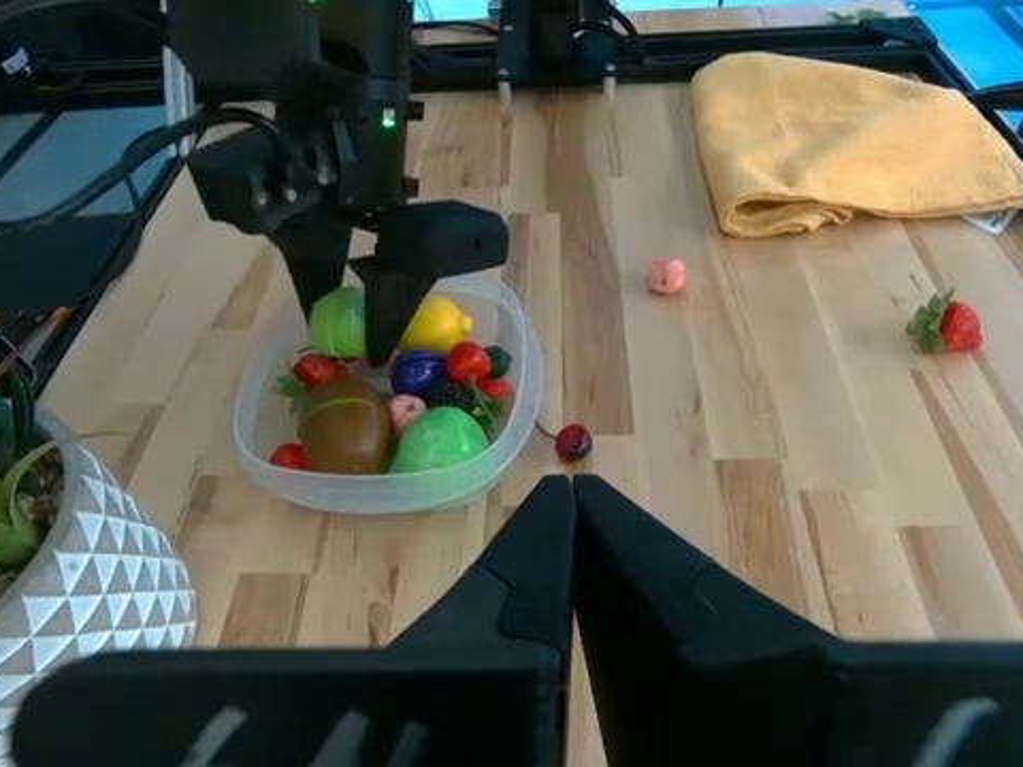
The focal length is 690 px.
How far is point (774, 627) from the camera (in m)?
0.060
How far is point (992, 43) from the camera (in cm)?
262.0
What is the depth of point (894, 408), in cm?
41.5
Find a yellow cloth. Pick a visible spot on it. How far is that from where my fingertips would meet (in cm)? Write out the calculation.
Where the fingertips would meet: pixel (579, 503), depth ≈ 10.9 cm
Yellow cloth: pixel (832, 139), depth ≈ 54.5 cm
Forward = object depth - fingertip depth = 54.5 - 10.9 = 43.6 cm
Right of the fingertips ≈ 24.3 cm
Down from the fingertips ≈ -21.4 cm
Total distance = sqrt(forward^2 + right^2 + down^2) = sqrt(43.6^2 + 24.3^2 + (-21.4)^2) = 54.3 cm
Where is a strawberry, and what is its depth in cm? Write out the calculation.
Location: (940, 329)
Edge pixels: (940, 295), (946, 353)
Apparent size = sqrt((946 - 940)^2 + (353 - 295)^2) = 58 px
Real size ≈ 3.7 cm
Depth = focal length * real size / apparent size = 690 * 3.7 / 58 = 44.0 cm
